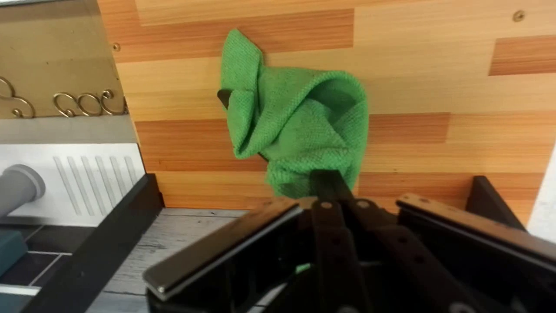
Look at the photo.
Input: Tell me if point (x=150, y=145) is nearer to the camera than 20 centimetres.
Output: no
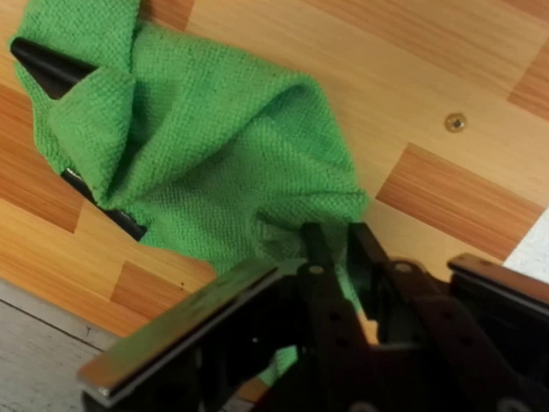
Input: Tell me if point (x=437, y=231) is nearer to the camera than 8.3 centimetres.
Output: no
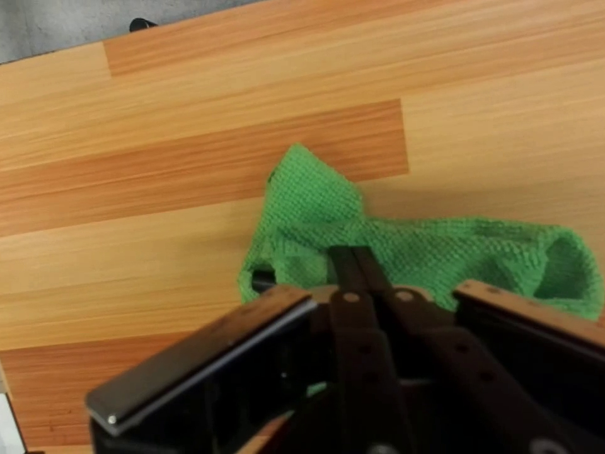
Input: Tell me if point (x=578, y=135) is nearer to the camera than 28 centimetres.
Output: yes
